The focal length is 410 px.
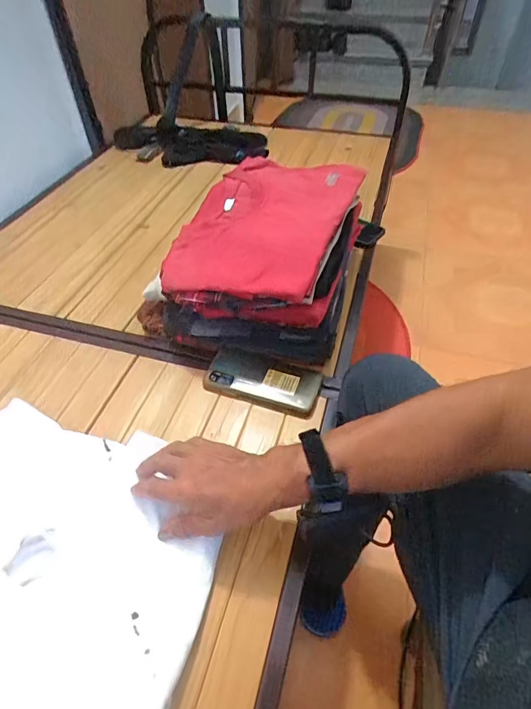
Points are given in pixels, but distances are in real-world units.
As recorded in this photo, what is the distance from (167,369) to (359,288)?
72.4 centimetres

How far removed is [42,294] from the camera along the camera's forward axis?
751 millimetres

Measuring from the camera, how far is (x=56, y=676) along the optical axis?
0.360m

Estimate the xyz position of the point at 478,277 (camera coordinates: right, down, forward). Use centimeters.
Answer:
(70.1, -25.3, 135.8)

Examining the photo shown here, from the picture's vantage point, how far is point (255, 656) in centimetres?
39.9

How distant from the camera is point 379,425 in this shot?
0.376m

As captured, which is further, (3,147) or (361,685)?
(3,147)

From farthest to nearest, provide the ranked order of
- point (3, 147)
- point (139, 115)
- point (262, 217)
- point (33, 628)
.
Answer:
1. point (139, 115)
2. point (3, 147)
3. point (262, 217)
4. point (33, 628)

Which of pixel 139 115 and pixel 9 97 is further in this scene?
pixel 139 115

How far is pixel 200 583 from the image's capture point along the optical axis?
413 millimetres

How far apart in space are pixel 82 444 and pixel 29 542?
0.400ft

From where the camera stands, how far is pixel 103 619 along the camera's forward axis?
0.391 m

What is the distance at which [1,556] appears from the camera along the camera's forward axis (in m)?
0.436

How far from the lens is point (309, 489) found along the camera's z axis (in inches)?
14.88

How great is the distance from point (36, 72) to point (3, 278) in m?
0.554

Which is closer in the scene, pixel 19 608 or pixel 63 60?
pixel 19 608

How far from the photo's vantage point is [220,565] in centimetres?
43.1

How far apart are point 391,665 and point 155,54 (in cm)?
155.3

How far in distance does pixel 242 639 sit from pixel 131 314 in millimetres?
499

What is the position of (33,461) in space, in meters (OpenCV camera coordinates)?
(-0.288, 0.132, 0.511)

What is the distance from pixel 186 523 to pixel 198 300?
0.287m

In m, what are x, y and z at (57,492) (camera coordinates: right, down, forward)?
(-0.244, 0.162, 0.485)

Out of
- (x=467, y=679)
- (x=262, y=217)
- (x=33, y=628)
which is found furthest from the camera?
(x=262, y=217)
